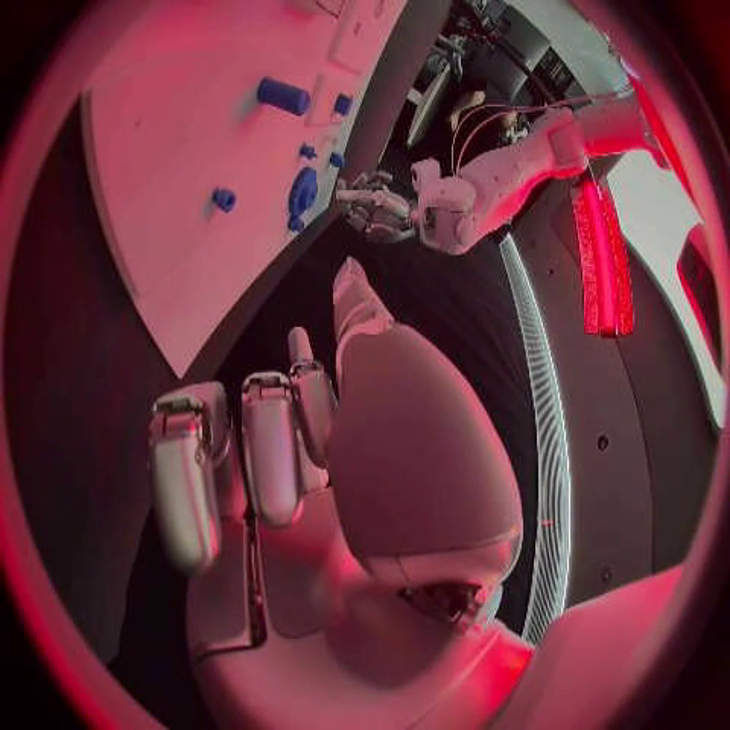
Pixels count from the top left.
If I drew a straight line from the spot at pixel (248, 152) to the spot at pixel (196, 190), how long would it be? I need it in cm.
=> Around 5.5 centimetres.
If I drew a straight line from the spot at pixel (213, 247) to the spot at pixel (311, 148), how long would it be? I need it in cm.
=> Around 15.7 centimetres.
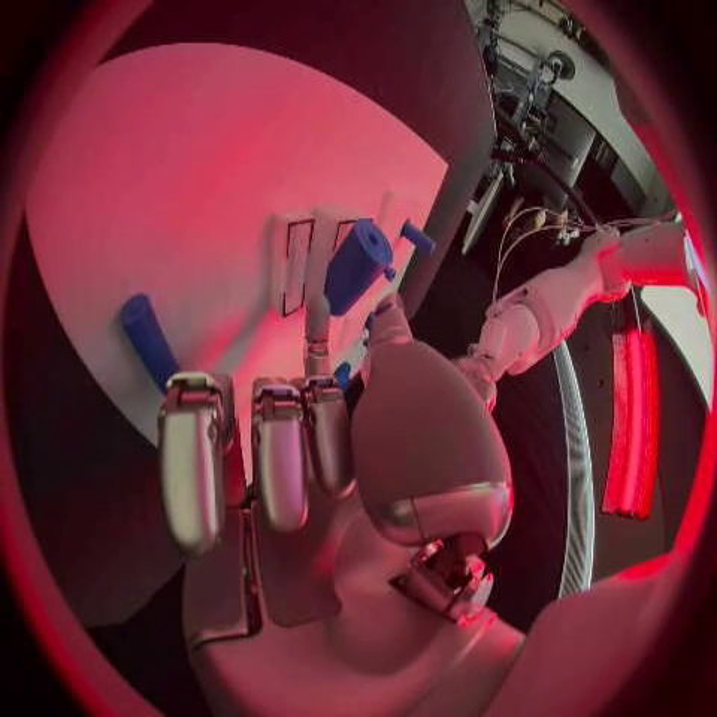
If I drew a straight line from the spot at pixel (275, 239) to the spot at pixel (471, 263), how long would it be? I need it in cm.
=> Around 194.6 centimetres.
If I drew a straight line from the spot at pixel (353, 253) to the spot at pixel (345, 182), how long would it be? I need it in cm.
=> Around 4.5 centimetres.
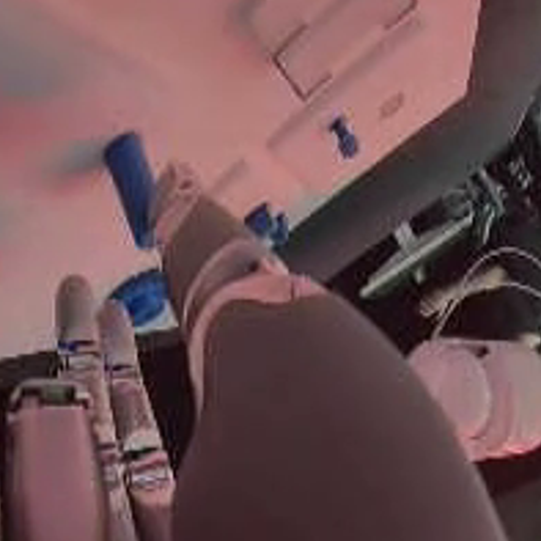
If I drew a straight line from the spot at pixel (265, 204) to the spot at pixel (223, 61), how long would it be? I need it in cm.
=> Around 13.6 centimetres.
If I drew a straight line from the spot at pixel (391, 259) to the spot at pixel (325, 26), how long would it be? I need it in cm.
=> Around 171.5 centimetres.
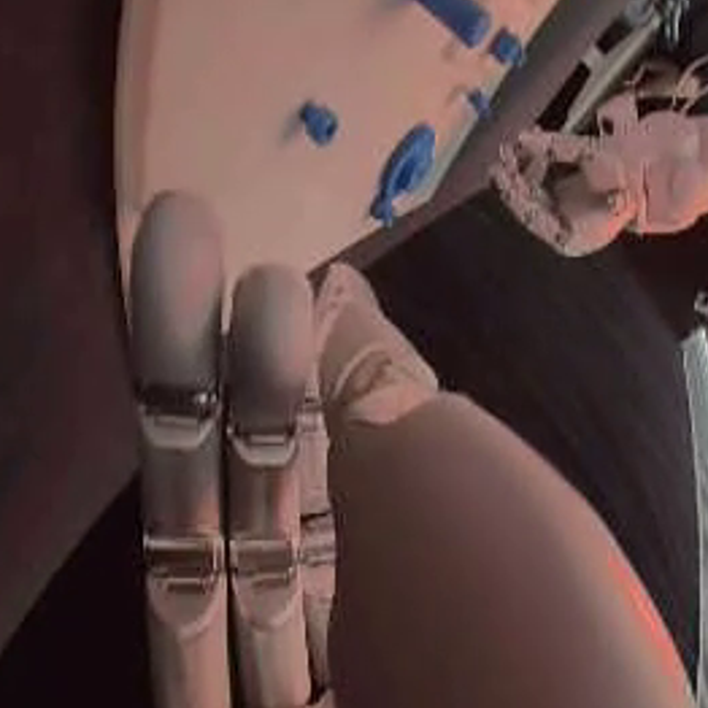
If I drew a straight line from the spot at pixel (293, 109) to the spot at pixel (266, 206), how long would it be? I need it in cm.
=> Around 5.3 centimetres.
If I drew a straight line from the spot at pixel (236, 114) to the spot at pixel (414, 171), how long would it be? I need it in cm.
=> Around 21.6 centimetres.
